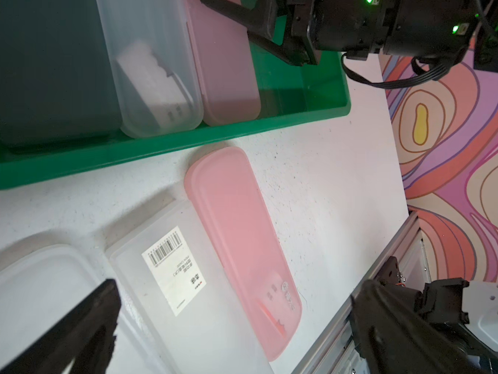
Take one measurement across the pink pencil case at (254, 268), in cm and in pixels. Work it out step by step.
Real size ≈ 21.4 cm
Edge pixels: (208, 154), (285, 346)
Size in pixels = √((285 − 208)² + (346 − 154)²) = 207 px
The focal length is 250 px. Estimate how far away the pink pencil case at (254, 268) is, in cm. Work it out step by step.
Depth = focal length × real size / size in pixels = 250 × 21.4 / 207 = 25.8 cm
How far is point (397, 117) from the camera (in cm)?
63.7
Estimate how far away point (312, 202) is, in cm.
36.0
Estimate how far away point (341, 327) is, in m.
0.367
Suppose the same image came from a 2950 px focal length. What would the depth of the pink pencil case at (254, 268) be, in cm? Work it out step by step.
Depth = focal length × real size / size in pixels = 2950 × 21.4 / 207 = 305.0 cm
